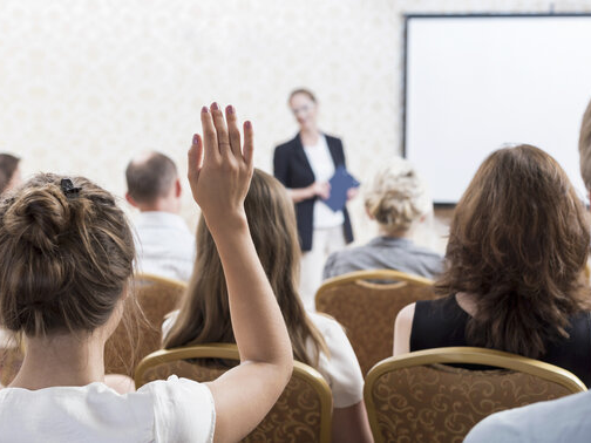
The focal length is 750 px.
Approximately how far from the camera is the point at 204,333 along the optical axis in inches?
69.7

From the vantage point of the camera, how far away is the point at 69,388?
1008mm

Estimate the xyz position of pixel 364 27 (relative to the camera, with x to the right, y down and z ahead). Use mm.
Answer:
(542, -1535, 5935)

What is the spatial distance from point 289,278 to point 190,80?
4.51 meters

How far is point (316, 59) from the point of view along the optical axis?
6009mm

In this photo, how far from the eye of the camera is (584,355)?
1674mm

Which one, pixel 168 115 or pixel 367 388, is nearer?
pixel 367 388

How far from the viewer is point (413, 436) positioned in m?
1.52

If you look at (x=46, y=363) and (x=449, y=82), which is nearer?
(x=46, y=363)

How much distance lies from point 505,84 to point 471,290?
440cm

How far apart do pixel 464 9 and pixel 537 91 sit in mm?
849

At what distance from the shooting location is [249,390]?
40.1 inches

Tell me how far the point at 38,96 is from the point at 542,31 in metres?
4.06

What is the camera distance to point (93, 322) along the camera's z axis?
1.09 meters

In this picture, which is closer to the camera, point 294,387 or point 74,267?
point 74,267

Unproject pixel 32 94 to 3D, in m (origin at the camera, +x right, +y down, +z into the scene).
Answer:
(-2.19, -1.06, 6.19)

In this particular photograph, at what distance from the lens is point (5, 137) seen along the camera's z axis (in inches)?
246

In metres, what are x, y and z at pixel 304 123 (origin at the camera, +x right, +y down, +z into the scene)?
(0.06, -0.71, 5.43)

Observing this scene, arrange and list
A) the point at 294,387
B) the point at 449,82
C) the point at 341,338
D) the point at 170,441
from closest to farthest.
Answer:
the point at 170,441
the point at 294,387
the point at 341,338
the point at 449,82

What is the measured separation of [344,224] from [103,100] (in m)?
2.29

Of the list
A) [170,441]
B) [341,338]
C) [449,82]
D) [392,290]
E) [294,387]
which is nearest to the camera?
[170,441]

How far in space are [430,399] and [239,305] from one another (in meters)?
0.60

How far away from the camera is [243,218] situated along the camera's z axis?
39.7 inches
